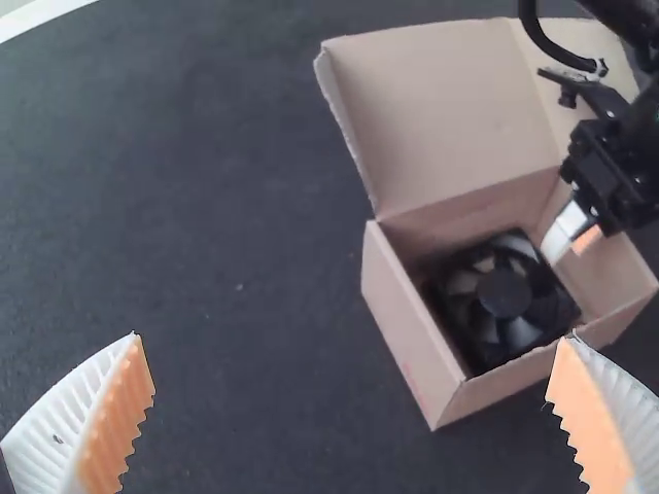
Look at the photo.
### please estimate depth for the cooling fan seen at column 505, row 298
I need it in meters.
0.369

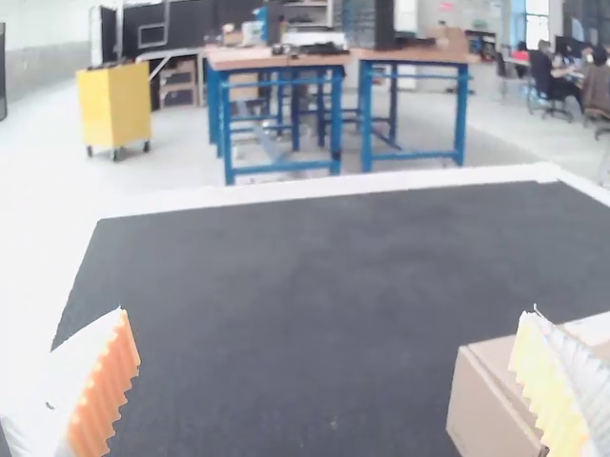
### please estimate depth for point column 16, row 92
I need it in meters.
5.335

